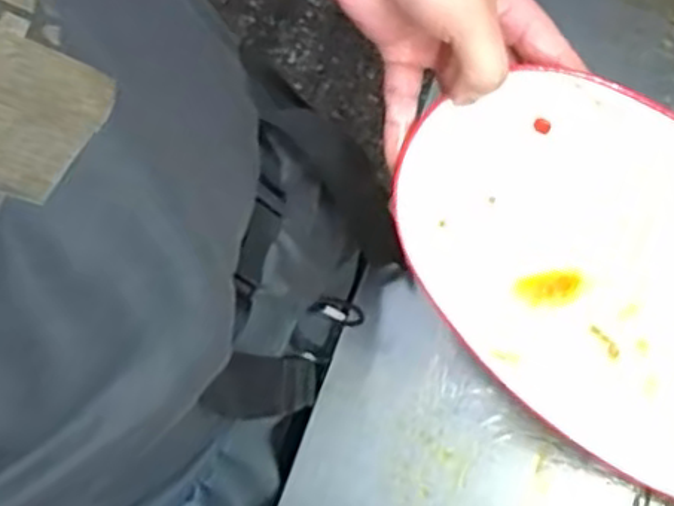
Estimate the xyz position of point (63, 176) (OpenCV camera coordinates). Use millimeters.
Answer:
(-91, -28, 323)

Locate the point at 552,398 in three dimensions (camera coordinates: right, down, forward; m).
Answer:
(0.123, 0.082, 0.473)

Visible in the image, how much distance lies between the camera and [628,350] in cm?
47.5

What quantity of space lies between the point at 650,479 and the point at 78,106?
365mm

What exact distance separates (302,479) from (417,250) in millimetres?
266

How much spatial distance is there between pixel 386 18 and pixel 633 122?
0.143 meters

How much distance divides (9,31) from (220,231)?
0.127 metres

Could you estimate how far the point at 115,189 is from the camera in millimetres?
338

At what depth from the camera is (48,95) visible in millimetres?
301

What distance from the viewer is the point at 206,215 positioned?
373 millimetres

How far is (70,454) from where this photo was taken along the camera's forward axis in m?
0.393

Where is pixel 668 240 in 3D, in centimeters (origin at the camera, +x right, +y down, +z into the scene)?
(18.5, -0.6, 45.0)

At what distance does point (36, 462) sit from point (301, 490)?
29.3 cm

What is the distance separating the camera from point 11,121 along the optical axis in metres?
0.302

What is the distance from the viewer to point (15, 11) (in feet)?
0.912

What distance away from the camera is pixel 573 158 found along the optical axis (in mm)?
444

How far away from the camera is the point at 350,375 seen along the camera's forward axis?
672 mm
